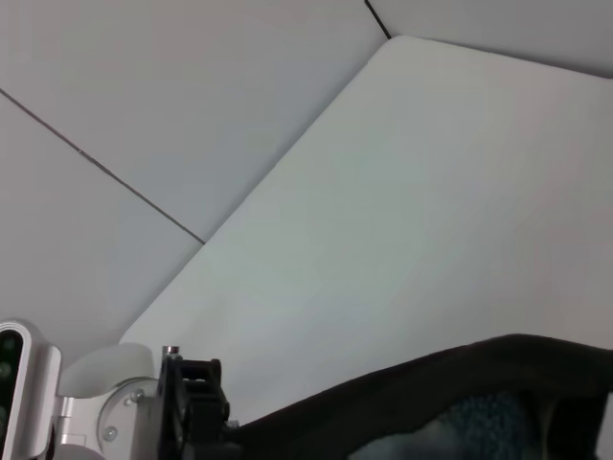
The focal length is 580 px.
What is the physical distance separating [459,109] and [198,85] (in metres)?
0.315

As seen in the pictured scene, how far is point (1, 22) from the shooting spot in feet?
1.947

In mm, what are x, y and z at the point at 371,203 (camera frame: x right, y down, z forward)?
(66, -31, 652)

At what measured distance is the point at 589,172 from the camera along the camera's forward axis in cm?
50.8

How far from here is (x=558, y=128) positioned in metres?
0.554

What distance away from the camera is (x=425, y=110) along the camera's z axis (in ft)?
2.247

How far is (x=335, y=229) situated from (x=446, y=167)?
5.56 inches

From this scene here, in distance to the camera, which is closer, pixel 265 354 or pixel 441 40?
pixel 265 354

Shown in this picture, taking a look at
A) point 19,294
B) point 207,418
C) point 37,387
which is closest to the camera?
point 207,418

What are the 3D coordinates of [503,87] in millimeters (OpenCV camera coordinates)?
(205, -155, 630)

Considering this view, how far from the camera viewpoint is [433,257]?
556 millimetres

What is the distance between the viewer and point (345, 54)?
2.639 feet

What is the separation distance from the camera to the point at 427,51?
29.41 inches

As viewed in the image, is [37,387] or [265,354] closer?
[37,387]

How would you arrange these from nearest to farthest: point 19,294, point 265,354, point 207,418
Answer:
point 207,418
point 265,354
point 19,294

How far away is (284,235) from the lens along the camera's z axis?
0.712 meters

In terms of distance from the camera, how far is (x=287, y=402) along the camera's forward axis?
0.565 meters

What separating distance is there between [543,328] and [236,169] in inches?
18.44

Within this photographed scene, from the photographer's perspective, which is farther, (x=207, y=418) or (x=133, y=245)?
(x=133, y=245)

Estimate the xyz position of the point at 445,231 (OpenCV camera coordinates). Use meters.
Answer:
(0.129, 0.000, 0.565)

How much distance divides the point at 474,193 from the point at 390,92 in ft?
0.766

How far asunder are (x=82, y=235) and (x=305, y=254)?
0.923 ft

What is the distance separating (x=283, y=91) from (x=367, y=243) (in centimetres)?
27.5
